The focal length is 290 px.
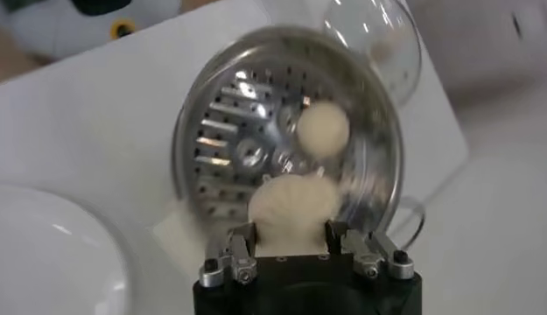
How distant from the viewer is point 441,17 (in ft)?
3.049

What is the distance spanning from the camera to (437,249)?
53.4cm

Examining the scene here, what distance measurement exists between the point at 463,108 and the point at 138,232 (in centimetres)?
113.5

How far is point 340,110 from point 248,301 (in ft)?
1.051

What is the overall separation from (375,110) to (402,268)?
302 mm

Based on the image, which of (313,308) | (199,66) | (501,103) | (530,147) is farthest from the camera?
(501,103)

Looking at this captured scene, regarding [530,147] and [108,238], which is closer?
[108,238]

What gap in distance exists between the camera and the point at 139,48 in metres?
0.470

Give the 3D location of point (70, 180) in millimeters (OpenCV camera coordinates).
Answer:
(-300, 34, 425)

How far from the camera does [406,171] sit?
690 mm

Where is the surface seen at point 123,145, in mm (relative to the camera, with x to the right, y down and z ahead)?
(-236, -18, 457)

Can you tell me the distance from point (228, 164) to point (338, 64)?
0.201m

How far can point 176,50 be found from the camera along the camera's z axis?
49.5 centimetres

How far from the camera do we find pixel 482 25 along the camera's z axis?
2.788ft

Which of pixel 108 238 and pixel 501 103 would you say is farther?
pixel 501 103

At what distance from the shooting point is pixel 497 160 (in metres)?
0.689

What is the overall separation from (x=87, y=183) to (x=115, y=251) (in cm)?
11.1

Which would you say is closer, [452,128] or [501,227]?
[501,227]

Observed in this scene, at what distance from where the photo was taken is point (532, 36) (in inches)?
30.39

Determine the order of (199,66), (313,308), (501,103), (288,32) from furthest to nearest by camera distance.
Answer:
(501,103), (199,66), (288,32), (313,308)

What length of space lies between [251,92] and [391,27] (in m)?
0.473

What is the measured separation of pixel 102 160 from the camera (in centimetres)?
44.4

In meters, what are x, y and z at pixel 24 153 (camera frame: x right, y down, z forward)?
(-0.348, -0.005, 0.404)
